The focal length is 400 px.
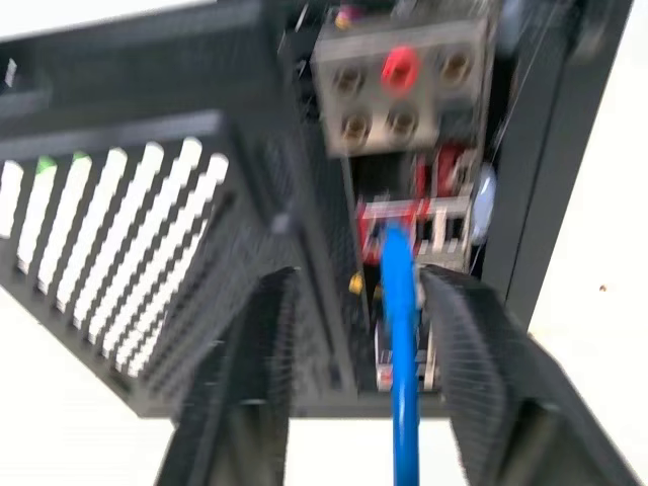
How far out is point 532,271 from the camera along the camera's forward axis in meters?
0.130

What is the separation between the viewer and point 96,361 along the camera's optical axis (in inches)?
7.05

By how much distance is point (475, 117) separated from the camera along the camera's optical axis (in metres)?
0.097

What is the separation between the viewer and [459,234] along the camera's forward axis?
4.80 inches

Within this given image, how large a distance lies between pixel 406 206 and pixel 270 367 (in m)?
0.069

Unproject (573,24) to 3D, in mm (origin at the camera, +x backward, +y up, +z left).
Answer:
(-81, 45, -52)

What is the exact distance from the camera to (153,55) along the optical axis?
90 millimetres

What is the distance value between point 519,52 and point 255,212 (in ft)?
0.258

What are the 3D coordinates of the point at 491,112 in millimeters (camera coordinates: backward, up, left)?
(-96, 32, -42)

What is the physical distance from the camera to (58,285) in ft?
0.476

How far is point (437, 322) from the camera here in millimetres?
86

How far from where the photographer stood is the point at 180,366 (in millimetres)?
183

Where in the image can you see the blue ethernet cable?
(402, 344)

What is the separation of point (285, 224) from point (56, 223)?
7.3cm

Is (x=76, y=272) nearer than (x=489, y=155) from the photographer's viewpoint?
No

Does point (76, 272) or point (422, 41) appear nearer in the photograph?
point (422, 41)

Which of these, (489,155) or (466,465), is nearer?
(466,465)

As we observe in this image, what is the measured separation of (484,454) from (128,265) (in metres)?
0.122
